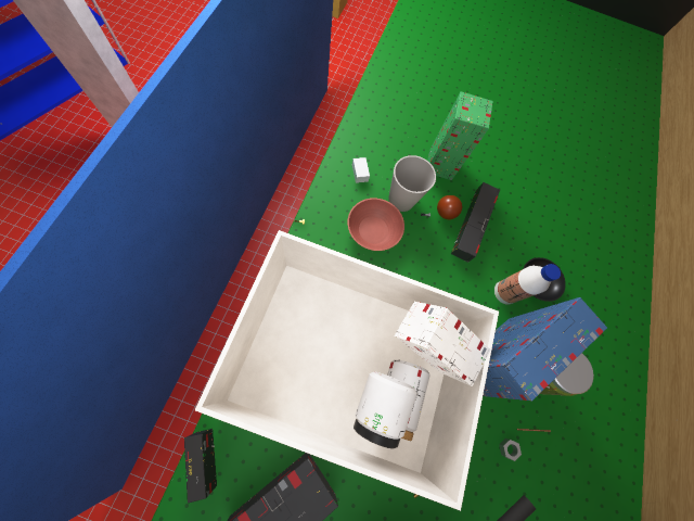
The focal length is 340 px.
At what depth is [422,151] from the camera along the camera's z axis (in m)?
0.89

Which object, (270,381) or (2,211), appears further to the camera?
(2,211)

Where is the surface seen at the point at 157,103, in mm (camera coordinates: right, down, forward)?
(-372, -308, 679)

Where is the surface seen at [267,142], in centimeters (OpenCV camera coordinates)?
(-30.5, -45.0, 131.9)

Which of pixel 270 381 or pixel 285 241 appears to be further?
pixel 270 381

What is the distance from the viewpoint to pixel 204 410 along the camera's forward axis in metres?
0.49

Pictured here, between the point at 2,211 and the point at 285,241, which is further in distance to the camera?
the point at 2,211

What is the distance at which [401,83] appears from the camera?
954 millimetres

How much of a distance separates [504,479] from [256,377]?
0.51m

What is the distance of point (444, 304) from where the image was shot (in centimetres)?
62.7

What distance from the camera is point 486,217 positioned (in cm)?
79.5

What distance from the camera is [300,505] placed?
1.812 feet

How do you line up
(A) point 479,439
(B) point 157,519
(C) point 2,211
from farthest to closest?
(C) point 2,211
(A) point 479,439
(B) point 157,519

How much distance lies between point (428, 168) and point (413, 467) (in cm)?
59.7

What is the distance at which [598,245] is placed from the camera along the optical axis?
850 millimetres

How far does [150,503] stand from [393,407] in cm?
119.3

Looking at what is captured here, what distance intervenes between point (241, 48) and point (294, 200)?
0.80m

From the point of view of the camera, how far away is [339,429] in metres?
0.65

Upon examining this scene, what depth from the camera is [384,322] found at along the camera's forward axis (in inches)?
28.66

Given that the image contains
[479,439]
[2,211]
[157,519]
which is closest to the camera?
[157,519]

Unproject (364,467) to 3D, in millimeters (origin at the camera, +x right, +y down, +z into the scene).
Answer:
(26, 298, 498)

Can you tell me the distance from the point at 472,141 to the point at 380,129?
0.26 metres

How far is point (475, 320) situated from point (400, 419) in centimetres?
23.7
